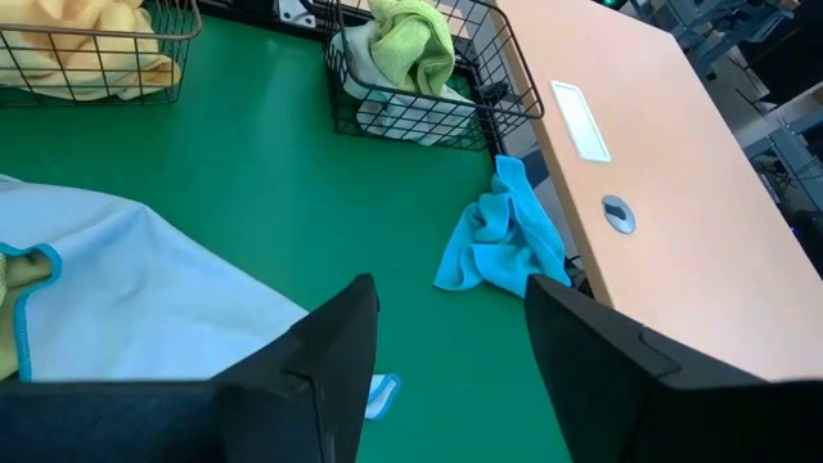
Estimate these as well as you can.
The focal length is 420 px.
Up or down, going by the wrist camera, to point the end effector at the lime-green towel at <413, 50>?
up
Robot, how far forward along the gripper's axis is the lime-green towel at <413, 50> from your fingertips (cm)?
41.4 cm
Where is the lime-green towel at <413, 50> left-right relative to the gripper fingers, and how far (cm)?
0.6 cm to the left
